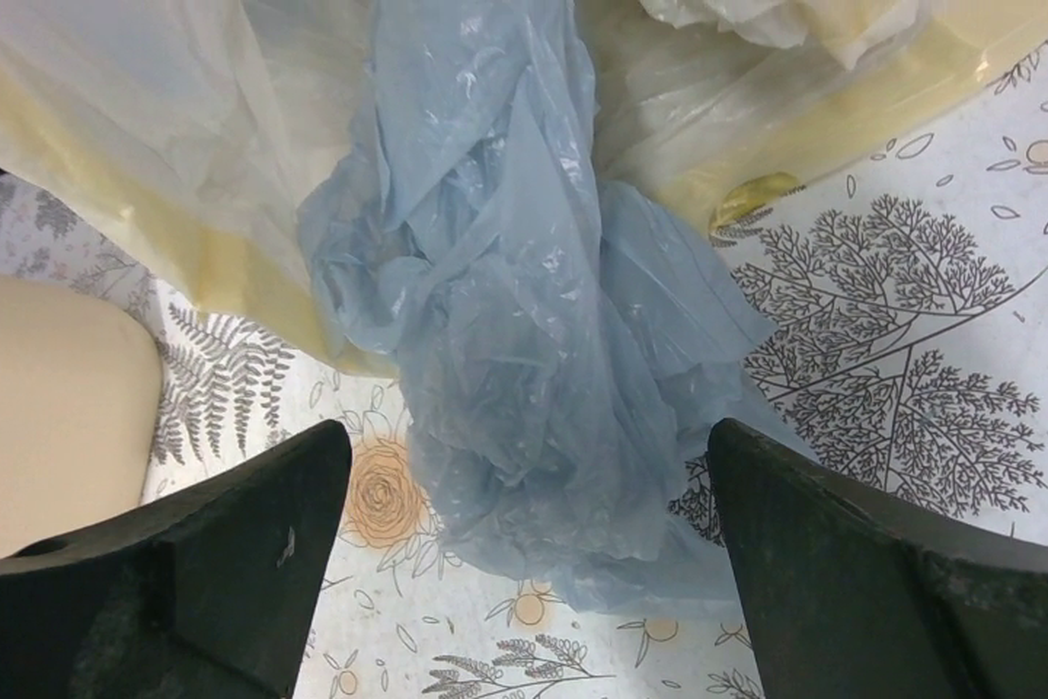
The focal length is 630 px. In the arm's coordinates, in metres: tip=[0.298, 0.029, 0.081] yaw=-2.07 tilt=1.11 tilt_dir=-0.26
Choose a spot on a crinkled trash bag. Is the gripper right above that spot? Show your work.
Crinkled trash bag: at (553, 309)
Spot straight below the gripper: (528, 433)
Offset right in the picture ~ 0.010 m
Offset up in the picture ~ 0.027 m
Picture right, in the arm's axes = (cos(yaw), sin(yaw)) = (cos(-2.07), sin(-2.07)) = (-0.479, -0.878)
Picture up, in the arm's axes = (-sin(yaw), cos(yaw)) = (0.878, -0.479)
Move = offset right * picture right + offset up * picture up = 0.010 * (-0.479, -0.878) + 0.027 * (0.878, -0.479) = (0.019, -0.022) m
New position = tip + move = (0.298, 0.029) + (0.019, -0.022) = (0.317, 0.007) m
Distance to move = sqrt(0.019**2 + (-0.022)**2) = 0.029 m
Lined up (within 0.02 m)? 0.029 >= 0.02, so no
